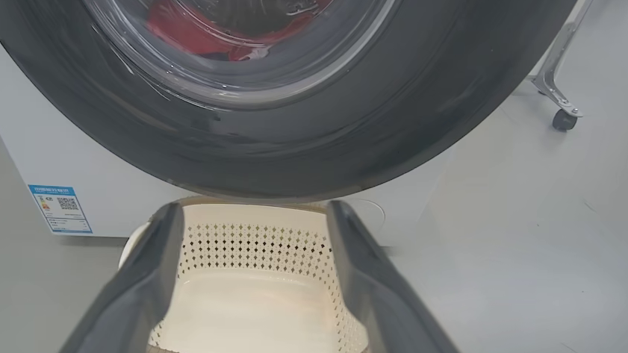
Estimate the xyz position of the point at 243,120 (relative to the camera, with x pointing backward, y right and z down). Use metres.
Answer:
(-0.375, -0.072, -0.058)

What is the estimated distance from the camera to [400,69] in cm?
36.2

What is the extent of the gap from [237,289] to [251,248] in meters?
0.067

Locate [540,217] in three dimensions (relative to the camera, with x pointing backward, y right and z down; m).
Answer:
(-0.776, 0.433, 0.080)

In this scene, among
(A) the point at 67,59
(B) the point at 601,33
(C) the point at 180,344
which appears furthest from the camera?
(B) the point at 601,33

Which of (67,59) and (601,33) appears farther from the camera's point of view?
(601,33)

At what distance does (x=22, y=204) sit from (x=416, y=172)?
0.650 metres

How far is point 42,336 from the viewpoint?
424 mm

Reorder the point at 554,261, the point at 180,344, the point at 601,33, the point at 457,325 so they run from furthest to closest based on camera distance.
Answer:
the point at 601,33
the point at 554,261
the point at 457,325
the point at 180,344

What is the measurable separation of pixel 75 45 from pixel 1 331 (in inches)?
15.65

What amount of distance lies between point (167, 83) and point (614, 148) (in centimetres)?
111.7

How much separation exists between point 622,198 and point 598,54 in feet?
3.179

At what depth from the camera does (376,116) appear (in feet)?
1.254

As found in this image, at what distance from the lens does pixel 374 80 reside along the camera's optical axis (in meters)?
0.368

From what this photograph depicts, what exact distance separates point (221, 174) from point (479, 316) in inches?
17.82

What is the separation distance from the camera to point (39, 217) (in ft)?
1.829

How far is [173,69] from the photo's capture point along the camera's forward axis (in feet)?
1.210

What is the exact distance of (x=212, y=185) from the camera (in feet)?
1.196

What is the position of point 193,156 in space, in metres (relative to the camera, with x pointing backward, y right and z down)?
(-0.376, -0.128, -0.021)

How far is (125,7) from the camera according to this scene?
33.7 centimetres

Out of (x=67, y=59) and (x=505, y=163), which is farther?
(x=505, y=163)

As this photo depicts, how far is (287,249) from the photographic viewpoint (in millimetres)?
535

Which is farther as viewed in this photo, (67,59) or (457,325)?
(457,325)
